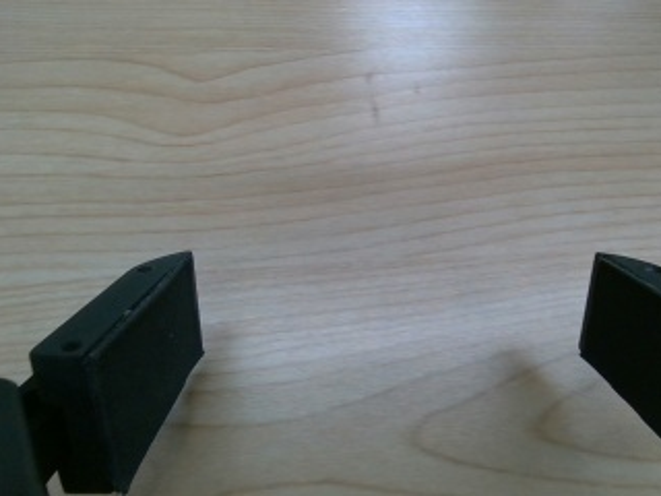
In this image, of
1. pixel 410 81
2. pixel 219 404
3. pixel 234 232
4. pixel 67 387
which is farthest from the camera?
pixel 410 81

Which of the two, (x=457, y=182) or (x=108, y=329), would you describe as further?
(x=457, y=182)

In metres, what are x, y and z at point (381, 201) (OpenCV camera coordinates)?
(0.015, -0.013, 0.130)

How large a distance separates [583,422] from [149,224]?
0.395ft

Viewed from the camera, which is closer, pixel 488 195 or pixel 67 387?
pixel 67 387

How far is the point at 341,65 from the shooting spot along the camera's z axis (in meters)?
0.16

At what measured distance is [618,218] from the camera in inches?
5.05

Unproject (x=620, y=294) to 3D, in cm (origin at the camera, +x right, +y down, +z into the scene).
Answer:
(5.3, 0.8, 7.8)

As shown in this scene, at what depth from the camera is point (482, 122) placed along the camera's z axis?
14.6 centimetres

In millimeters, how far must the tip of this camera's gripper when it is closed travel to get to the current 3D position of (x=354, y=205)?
27

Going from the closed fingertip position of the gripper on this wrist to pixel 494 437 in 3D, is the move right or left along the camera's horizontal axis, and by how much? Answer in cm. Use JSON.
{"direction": "right", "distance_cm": 2.2}

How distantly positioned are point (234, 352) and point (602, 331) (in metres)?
0.08

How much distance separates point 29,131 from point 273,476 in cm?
12.6

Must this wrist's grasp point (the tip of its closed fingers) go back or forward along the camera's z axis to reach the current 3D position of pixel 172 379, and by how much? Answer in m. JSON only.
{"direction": "back", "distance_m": 0.032}

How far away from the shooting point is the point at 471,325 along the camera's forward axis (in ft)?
0.36

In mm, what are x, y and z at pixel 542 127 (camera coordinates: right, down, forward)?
(71, -40, 146)

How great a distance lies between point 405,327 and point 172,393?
56mm

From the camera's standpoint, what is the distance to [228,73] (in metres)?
0.16

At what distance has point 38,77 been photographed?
154 millimetres

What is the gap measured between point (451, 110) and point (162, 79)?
0.322 feet

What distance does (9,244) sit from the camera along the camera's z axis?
0.12m

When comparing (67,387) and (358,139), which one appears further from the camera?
(358,139)

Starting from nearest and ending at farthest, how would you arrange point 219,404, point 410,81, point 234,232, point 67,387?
point 67,387, point 219,404, point 234,232, point 410,81

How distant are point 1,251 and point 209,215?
0.05m

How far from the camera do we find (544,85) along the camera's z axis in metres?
0.16

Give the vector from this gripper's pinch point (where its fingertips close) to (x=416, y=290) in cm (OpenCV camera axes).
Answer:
(0.7, 0.4, 0.3)

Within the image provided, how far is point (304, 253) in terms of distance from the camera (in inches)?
4.77
